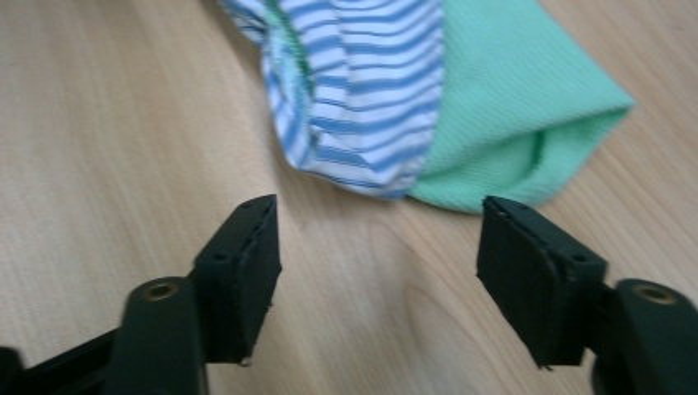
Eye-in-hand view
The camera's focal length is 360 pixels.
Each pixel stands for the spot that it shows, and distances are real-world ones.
distance from the spot at pixel 254,223 to the spot at pixel 362,326 is roughly 6.7 cm
From the lens, the cloth at 371,91 is about 12.8 cm away.
Along the camera's viewing axis, the spot at pixel 695,114 is 18.0 cm out.
